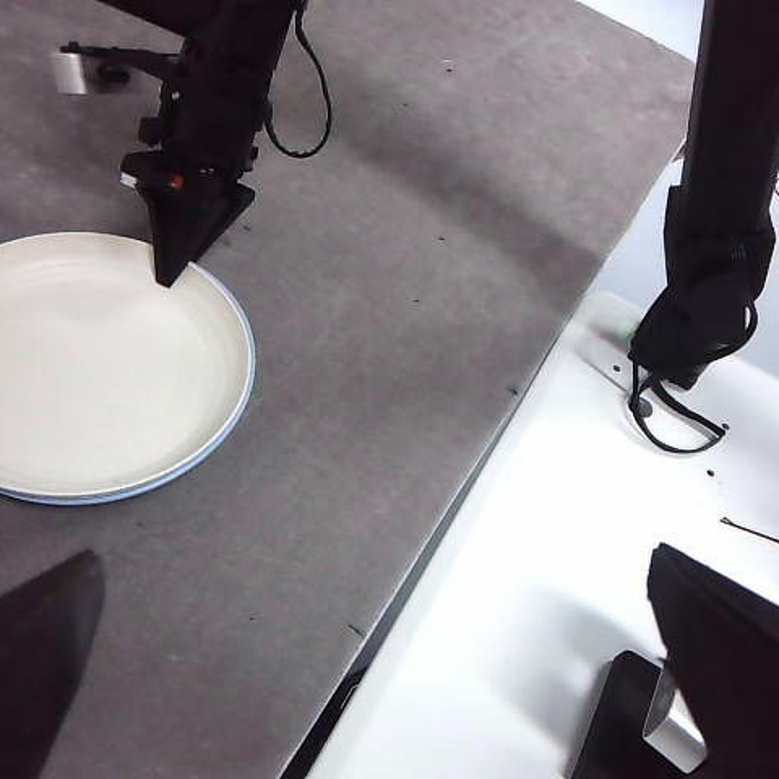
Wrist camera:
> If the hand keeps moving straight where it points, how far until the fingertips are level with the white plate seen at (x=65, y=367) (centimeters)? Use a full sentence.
The white plate seen at (x=65, y=367) lies ahead of the gripper tips, along the gripper axis, by 36 cm.
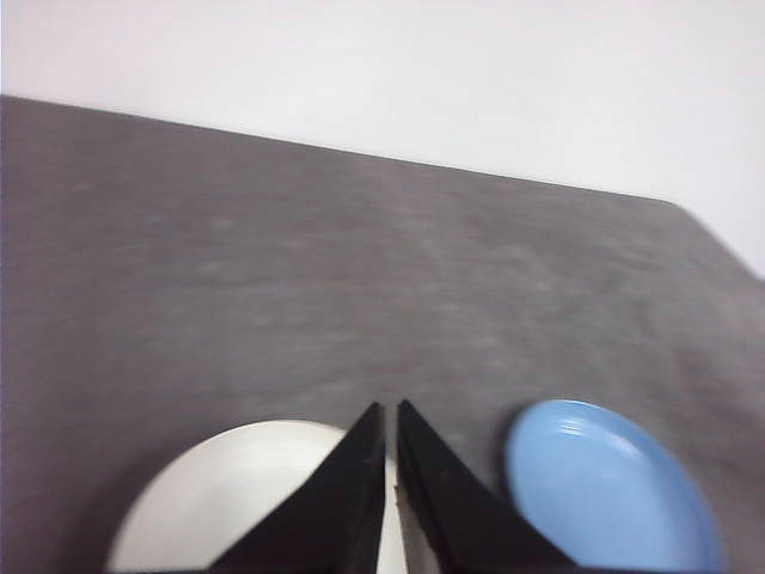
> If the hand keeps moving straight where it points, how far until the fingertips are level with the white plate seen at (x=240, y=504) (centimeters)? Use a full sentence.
The white plate seen at (x=240, y=504) lies ahead of the gripper tips, along the gripper axis, by 20 cm.
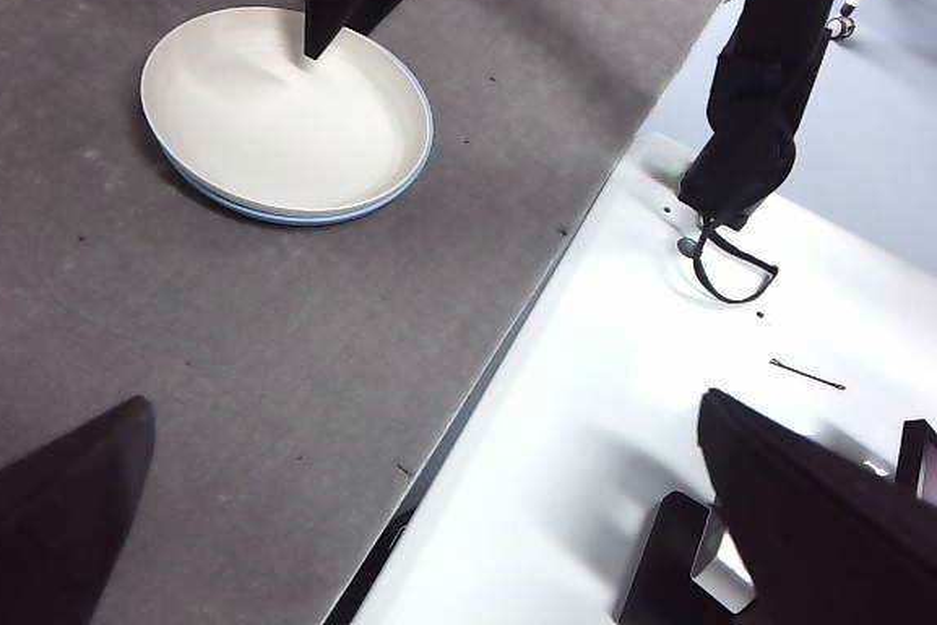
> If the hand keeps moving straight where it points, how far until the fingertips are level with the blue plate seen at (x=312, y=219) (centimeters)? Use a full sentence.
The blue plate seen at (x=312, y=219) lies ahead of the gripper tips, along the gripper axis, by 37 cm.
